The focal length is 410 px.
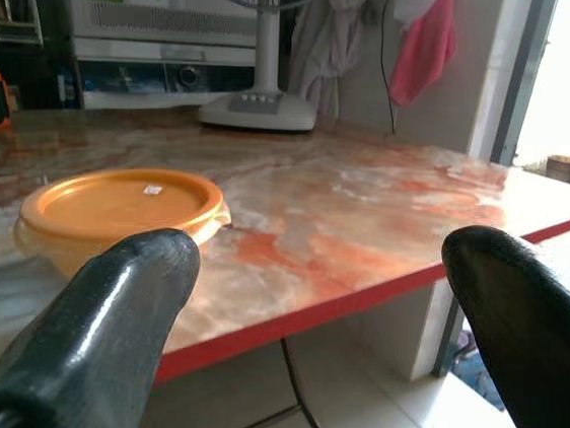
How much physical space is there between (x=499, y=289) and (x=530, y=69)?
39.19 inches

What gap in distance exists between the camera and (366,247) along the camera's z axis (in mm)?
366

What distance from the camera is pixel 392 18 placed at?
0.974 m

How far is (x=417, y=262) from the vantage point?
1.137 ft

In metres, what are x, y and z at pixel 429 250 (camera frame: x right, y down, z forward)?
(0.132, 0.033, 0.368)

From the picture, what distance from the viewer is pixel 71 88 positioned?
3.765 feet

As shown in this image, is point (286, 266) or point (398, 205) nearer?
point (286, 266)

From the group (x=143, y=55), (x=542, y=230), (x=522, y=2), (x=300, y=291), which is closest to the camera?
(x=300, y=291)

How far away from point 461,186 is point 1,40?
1227 millimetres

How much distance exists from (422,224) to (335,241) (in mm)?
109

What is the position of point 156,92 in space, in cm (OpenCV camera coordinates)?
(-36.7, -34.7, 117.3)

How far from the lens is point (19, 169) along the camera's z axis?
1.687ft

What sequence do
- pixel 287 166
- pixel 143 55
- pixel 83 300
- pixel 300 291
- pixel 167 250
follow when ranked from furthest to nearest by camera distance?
1. pixel 143 55
2. pixel 287 166
3. pixel 300 291
4. pixel 167 250
5. pixel 83 300

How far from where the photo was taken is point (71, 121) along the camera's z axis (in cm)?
81.5

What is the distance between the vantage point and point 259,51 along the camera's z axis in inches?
35.27

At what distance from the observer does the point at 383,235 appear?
39.3cm

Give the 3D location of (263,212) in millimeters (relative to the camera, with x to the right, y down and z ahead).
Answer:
(-23, -2, 428)

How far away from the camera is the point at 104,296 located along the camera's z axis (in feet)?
0.213

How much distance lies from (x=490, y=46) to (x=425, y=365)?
2.773ft

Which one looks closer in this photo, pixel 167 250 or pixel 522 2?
pixel 167 250

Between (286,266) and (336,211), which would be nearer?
(286,266)

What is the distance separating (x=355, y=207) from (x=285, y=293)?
19.3 cm

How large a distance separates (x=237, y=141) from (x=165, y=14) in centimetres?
60.5
